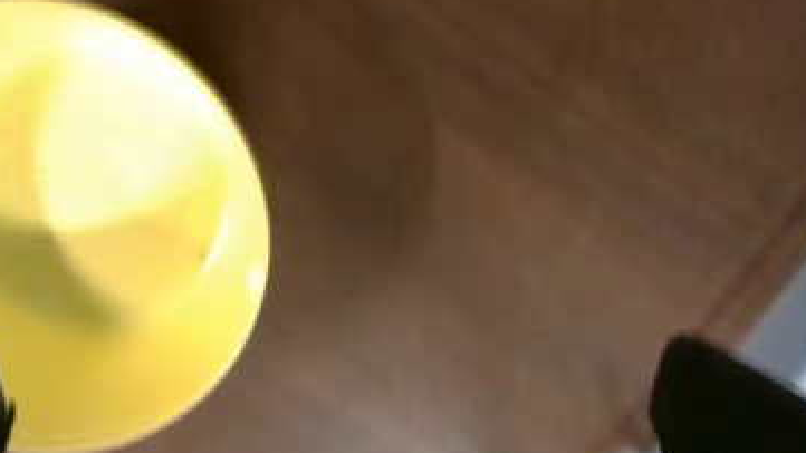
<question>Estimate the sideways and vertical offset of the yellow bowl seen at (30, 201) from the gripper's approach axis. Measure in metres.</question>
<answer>Left: 0.094 metres, then down: 0.048 metres.</answer>
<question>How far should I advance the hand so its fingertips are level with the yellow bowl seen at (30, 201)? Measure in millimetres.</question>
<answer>Approx. 119 millimetres.</answer>
